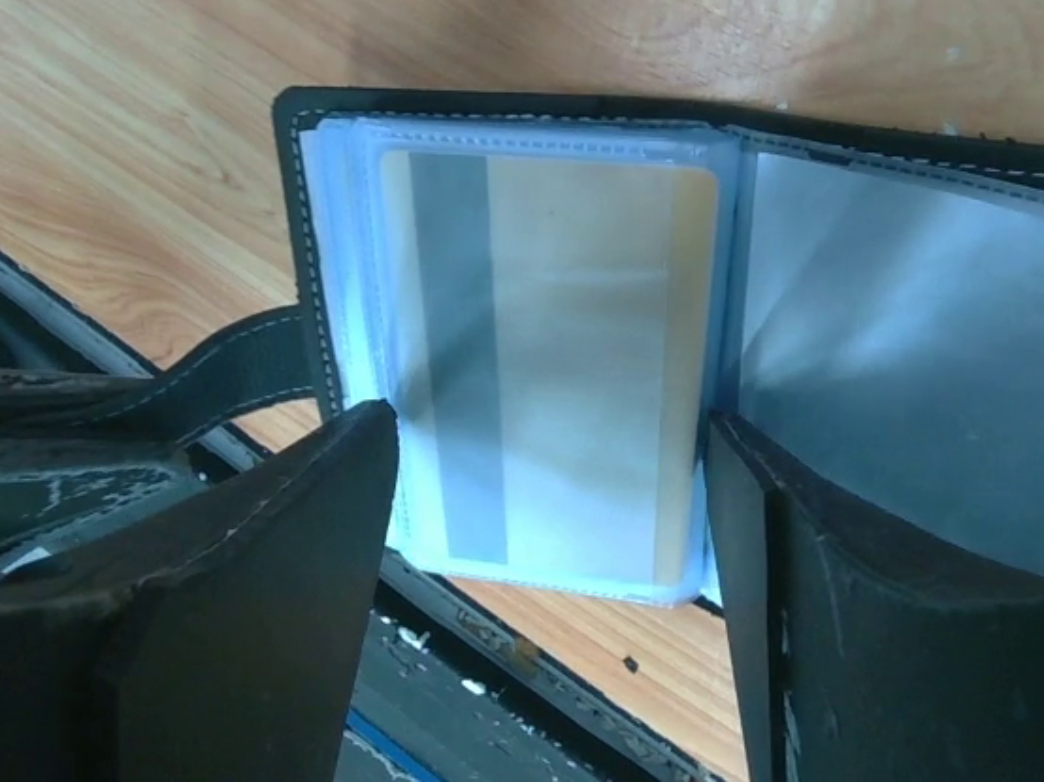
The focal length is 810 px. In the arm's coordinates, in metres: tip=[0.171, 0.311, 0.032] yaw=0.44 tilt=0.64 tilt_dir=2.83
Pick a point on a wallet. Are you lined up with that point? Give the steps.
Wallet: pixel (1001, 321)
Spot straight below the gripper: (547, 423)
Error right in the picture ≈ 0.069 m
Error up in the picture ≈ 0.033 m
Picture right, in the arm's axes = (cos(yaw), sin(yaw)) = (cos(0.44), sin(0.44)) = (0.905, 0.426)
Picture up, in the arm's axes = (-sin(yaw), cos(yaw)) = (-0.426, 0.905)
Move = error right × picture right + error up × picture up = 0.069 × (0.905, 0.426) + 0.033 × (-0.426, 0.905) = (0.048, 0.059) m
New position = tip + move = (0.171, 0.311) + (0.048, 0.059) = (0.219, 0.370) m
Length of the move = √(0.048² + 0.059²) = 0.076 m
Lined up (within 0.02 m)? 0.076 ≥ 0.02, so no
